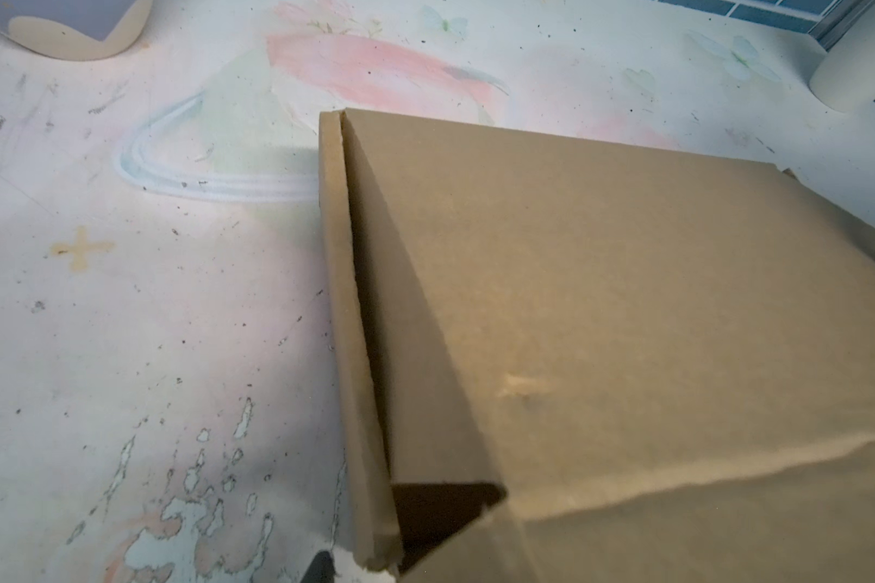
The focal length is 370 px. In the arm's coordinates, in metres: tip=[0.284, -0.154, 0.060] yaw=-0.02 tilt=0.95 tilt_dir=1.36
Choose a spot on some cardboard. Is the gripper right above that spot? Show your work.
Cardboard: at (630, 332)
Where the gripper would land: (355, 548)
Gap right in the picture ≈ 0.049 m
Gap up in the picture ≈ 0.044 m
Picture right, in the arm's axes = (cos(yaw), sin(yaw)) = (cos(-0.02), sin(-0.02)) = (1.000, -0.020)
Picture up, in the arm's axes = (-sin(yaw), cos(yaw)) = (0.020, 1.000)
Move = gap right * picture right + gap up * picture up = 0.049 * (1.000, -0.020) + 0.044 * (0.020, 1.000) = (0.050, 0.043) m
Goal = tip + move = (0.284, -0.154) + (0.050, 0.043) = (0.334, -0.111) m
Length of the move = sqrt(0.050^2 + 0.043^2) = 0.066 m
Lined up (within 0.02 m)? 0.066 >= 0.02, so no
